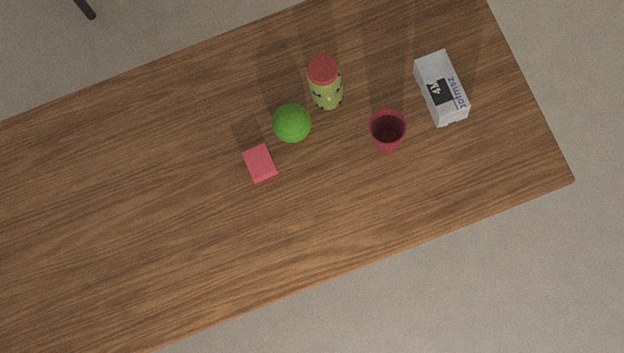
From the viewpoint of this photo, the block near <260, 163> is 147 cm away.
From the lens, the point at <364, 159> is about 149 cm away.
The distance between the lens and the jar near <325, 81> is 138 cm.
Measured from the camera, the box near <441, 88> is 144 cm away.
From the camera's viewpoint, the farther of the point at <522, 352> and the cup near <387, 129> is the point at <522, 352>.
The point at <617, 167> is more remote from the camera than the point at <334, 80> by 69 cm.
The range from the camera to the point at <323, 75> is 139 cm.
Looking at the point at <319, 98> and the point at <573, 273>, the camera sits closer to the point at <319, 98>.
